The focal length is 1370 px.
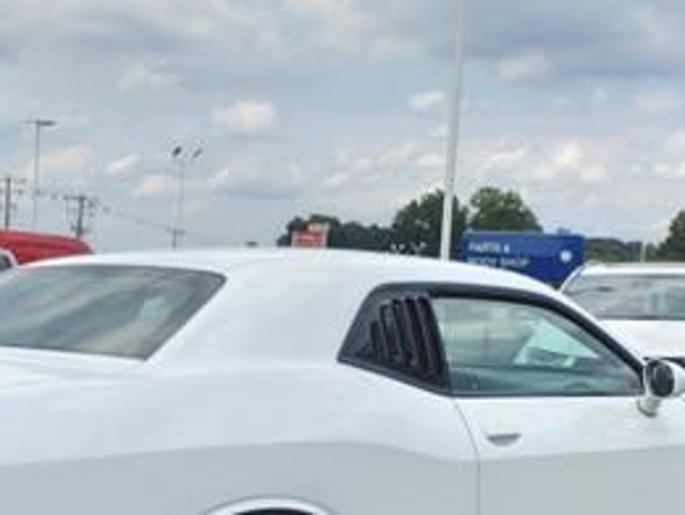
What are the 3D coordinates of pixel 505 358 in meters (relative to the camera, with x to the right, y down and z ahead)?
(0.51, 0.32, 4.41)

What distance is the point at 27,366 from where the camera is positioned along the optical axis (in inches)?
138

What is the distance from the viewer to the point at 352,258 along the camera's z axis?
4.19 m

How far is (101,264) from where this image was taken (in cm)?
438

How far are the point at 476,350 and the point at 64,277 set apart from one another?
1333mm

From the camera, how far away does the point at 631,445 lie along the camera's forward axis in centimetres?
454

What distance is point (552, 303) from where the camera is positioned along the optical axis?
468cm

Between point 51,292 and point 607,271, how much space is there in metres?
9.65

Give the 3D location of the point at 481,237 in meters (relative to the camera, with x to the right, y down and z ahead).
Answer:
(3.35, -0.45, 33.84)

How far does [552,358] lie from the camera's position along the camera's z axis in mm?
4592

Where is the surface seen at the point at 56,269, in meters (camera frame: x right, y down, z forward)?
(-0.95, 0.04, 4.50)

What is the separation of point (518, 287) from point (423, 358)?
63cm

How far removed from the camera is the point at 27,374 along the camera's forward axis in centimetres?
334

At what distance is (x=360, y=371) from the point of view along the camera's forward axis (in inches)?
151

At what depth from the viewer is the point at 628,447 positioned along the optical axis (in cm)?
452
